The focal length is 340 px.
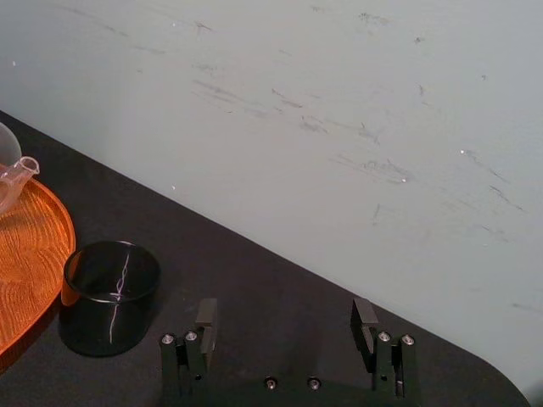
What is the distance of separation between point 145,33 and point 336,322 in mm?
401

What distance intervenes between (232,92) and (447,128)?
23.5cm

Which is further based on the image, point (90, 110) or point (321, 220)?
point (90, 110)

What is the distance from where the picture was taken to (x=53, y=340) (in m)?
0.241

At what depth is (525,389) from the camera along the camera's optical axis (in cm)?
40.5

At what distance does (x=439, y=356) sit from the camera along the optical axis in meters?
0.370

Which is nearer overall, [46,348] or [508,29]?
[46,348]

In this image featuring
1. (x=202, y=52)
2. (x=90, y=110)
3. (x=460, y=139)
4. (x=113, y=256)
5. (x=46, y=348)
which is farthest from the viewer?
(x=90, y=110)

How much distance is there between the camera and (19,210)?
1.107ft

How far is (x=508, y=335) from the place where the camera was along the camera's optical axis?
389 mm

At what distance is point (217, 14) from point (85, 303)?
0.317 meters

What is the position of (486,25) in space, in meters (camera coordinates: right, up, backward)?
(0.191, 0.165, -0.297)

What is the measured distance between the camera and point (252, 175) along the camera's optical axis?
16.36 inches

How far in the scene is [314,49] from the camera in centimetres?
34.6

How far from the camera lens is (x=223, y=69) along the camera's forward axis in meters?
0.381

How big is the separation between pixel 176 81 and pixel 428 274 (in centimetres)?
38.0

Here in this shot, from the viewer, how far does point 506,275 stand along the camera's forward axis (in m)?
0.367

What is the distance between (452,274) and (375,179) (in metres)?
0.144

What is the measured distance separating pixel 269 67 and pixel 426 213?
9.31 inches

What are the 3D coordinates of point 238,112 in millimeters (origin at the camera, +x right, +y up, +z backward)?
(-41, 114, -393)

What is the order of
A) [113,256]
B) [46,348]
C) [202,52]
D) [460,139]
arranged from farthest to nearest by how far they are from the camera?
[202,52] > [460,139] > [113,256] > [46,348]

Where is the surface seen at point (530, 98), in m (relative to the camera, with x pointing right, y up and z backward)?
(0.238, 0.102, -0.306)
